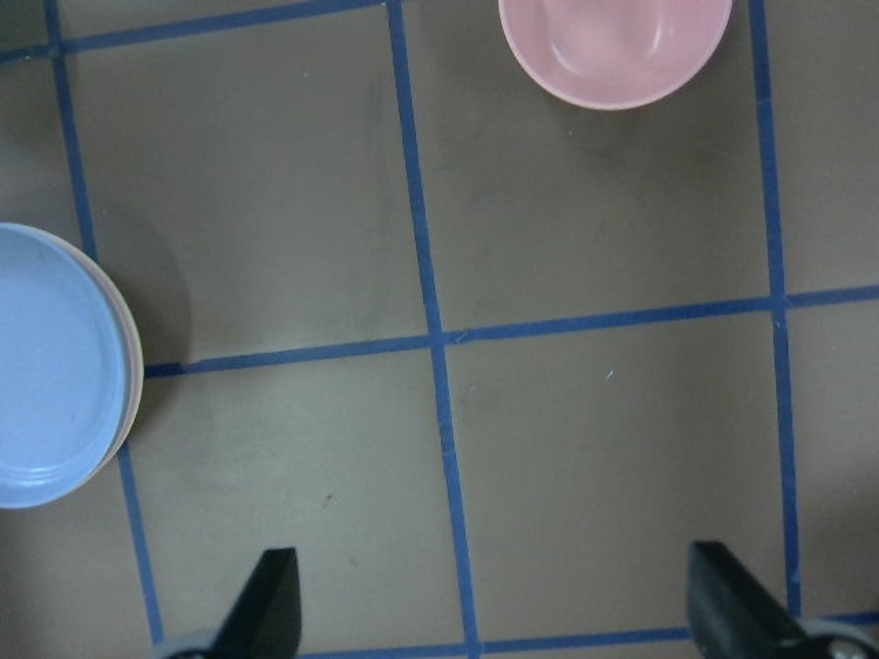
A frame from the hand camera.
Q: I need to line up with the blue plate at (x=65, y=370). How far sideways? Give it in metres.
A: Left: 0.29 metres.
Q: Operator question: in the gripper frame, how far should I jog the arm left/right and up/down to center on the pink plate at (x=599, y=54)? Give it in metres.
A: Right: 0.09 metres / up: 0.21 metres.
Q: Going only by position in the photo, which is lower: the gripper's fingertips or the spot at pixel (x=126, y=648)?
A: The spot at pixel (x=126, y=648).
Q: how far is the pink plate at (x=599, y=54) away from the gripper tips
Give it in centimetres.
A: Approximately 37 centimetres.
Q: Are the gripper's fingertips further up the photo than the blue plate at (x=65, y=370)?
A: No.
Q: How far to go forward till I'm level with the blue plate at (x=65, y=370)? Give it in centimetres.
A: Approximately 31 centimetres.
